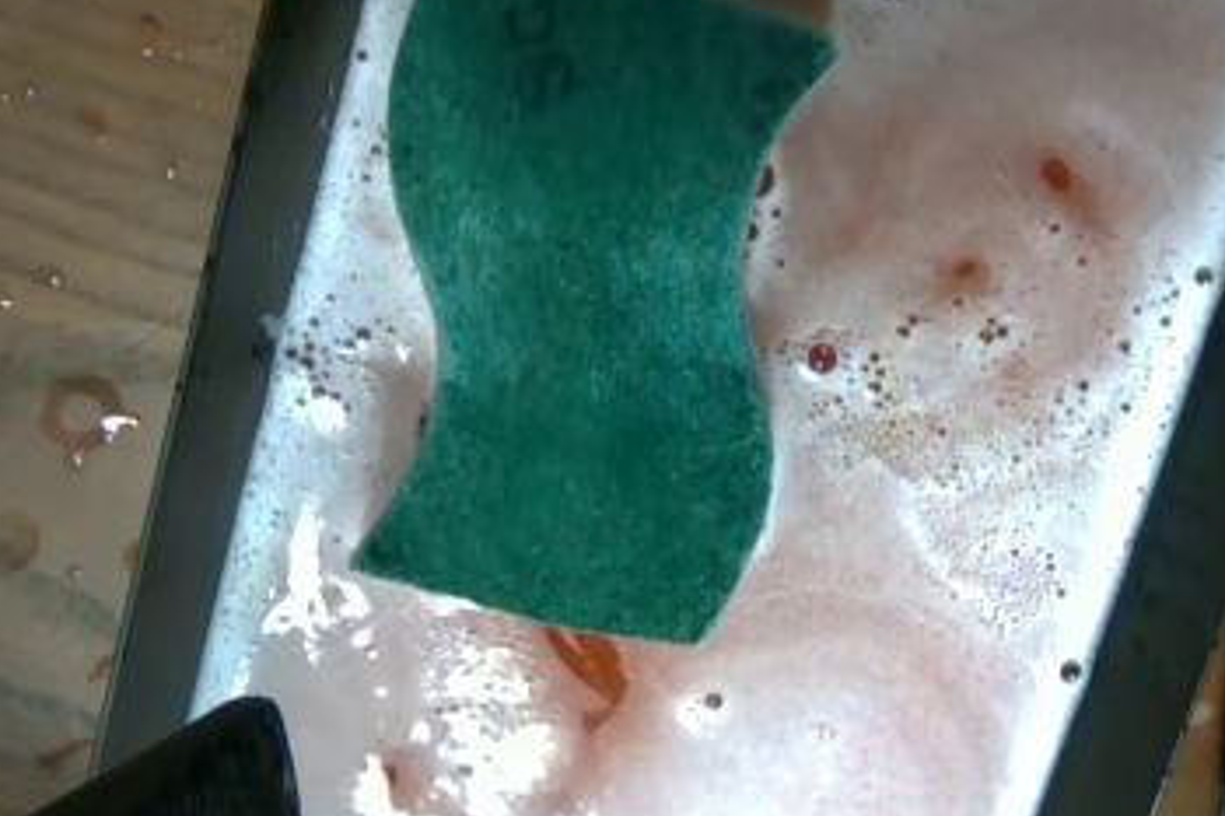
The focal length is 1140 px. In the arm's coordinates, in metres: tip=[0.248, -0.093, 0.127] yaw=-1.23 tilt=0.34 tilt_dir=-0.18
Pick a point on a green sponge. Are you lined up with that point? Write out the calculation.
Green sponge: pixel (596, 85)
Where the gripper would land: (648, 433)
Offset right in the image ≈ -0.008 m
Offset up in the image ≈ 0.063 m
Image right, in the arm's axes = (cos(yaw), sin(yaw)) = (cos(-1.23), sin(-1.23)) = (0.334, -0.942)
Image up, in the arm's axes = (-sin(yaw), cos(yaw)) = (0.942, 0.334)
Move = offset right × image right + offset up × image up = -0.008 × (0.334, -0.942) + 0.063 × (0.942, 0.334) = (0.057, 0.029) m
Target = tip + move = (0.248, -0.093) + (0.057, 0.029) = (0.305, -0.064) m
Distance to move = √(0.057² + 0.029²) = 0.064 m
Lined up (within 0.02 m)? 0.064 ≥ 0.02, so no
